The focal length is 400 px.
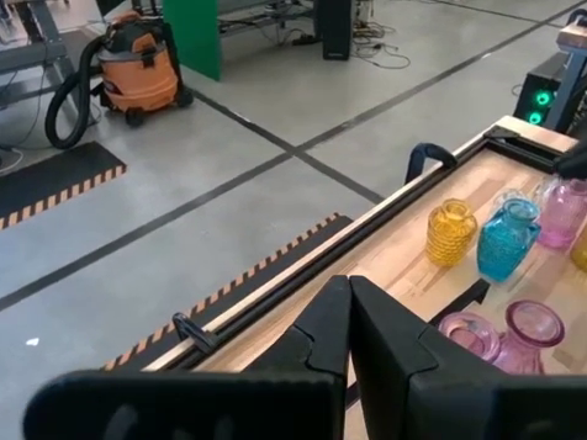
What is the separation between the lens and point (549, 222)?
2.092ft

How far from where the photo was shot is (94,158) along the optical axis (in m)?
2.550

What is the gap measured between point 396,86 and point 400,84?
6.6 cm

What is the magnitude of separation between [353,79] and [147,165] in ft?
6.109

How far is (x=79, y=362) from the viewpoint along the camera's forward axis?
1.498 meters

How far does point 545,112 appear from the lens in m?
2.086

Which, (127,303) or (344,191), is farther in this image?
(344,191)

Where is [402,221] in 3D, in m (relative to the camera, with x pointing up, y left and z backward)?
(-0.002, -0.199, -0.716)

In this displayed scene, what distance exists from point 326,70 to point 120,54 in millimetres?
1667

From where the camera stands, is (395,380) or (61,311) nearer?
(395,380)

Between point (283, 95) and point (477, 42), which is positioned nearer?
point (283, 95)

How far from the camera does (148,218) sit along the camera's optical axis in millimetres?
2099

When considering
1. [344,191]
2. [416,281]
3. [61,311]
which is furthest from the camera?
[344,191]

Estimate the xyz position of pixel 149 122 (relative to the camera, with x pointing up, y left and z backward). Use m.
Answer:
(0.690, 1.012, -2.886)

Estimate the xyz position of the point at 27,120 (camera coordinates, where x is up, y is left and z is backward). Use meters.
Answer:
(0.679, 1.802, -2.800)

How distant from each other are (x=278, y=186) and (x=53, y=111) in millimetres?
1600

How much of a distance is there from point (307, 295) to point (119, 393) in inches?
22.68

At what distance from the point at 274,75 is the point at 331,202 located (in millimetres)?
1797

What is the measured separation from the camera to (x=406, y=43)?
157.27 inches

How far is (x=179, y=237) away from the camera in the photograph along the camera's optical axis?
1984mm

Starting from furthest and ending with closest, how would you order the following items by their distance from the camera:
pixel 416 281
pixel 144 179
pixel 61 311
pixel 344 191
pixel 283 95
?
pixel 283 95 > pixel 144 179 > pixel 344 191 > pixel 61 311 > pixel 416 281

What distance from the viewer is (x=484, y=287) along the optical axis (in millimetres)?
572

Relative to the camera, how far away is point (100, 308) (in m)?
1.681
